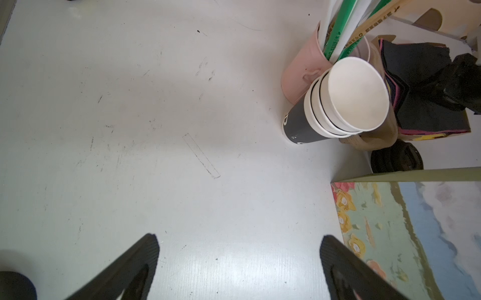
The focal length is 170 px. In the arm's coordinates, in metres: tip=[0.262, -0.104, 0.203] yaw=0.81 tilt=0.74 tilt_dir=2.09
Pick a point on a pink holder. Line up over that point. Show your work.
Pink holder: at (309, 64)
Where the gripper would land: (209, 210)
Offset right in the image ≈ 0.137 m
Offset up in the image ≈ 0.208 m
Image right, in the arm's axes = (cos(yaw), sin(yaw)) = (cos(0.81), sin(0.81)) = (0.689, 0.724)
Image up, in the arm's axes = (-sin(yaw), cos(yaw)) = (-0.724, 0.689)
Move = offset right × image right + offset up × image up = 0.137 × (0.689, 0.724) + 0.208 × (-0.724, 0.689) = (-0.056, 0.242) m
Target = tip + move = (0.262, -0.104) + (-0.056, 0.242) = (0.206, 0.138) m
Length of the move = √((-0.056)² + 0.242²) = 0.248 m
Already lined up (within 0.02 m)? 0.248 ≥ 0.02, so no
